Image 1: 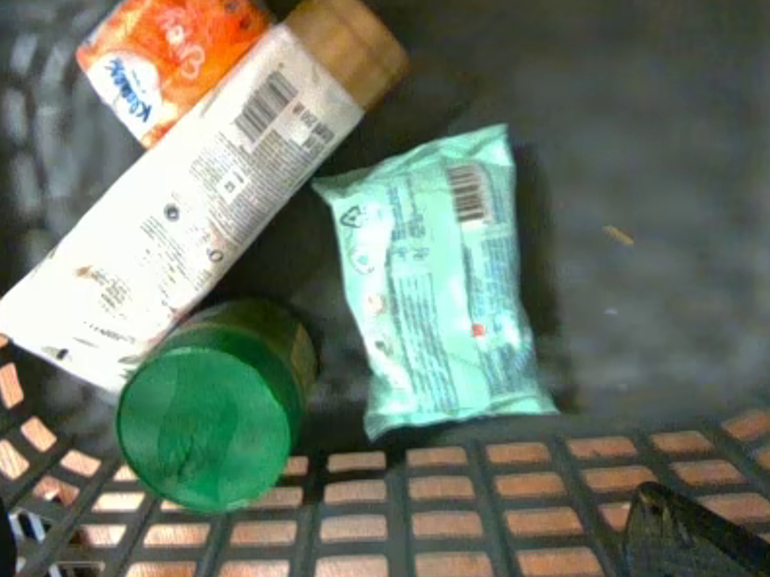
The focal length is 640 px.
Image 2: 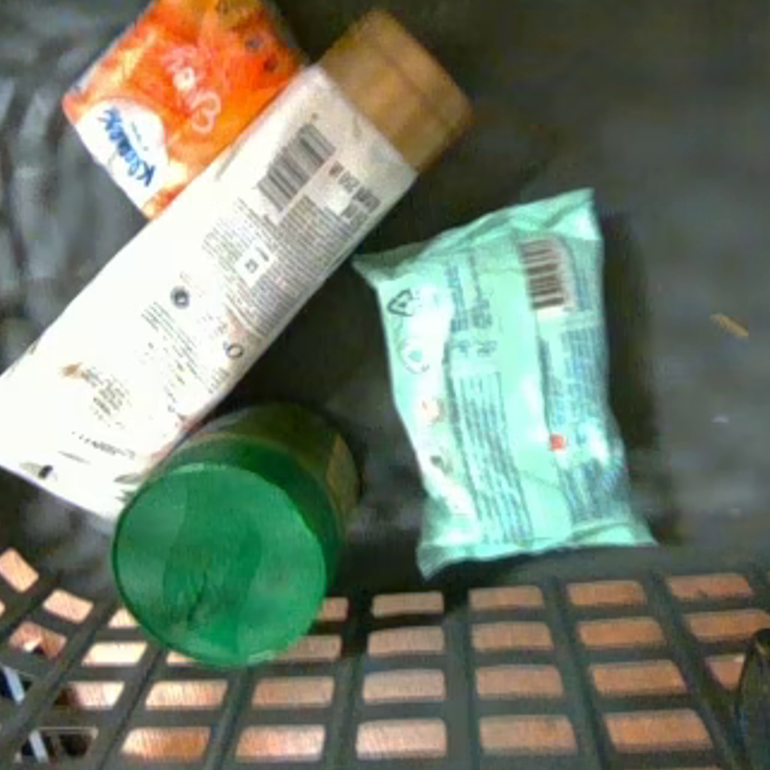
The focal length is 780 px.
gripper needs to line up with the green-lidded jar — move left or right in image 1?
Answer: Left.
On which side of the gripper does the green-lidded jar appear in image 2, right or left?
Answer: Left.
